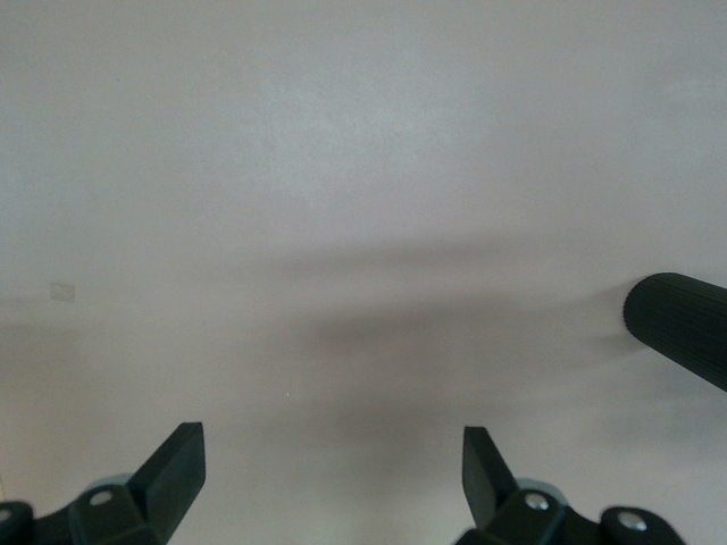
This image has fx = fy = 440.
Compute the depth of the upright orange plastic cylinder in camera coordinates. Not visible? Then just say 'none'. none
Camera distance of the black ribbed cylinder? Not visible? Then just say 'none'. 44.2cm.
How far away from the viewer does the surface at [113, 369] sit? 55.2cm.
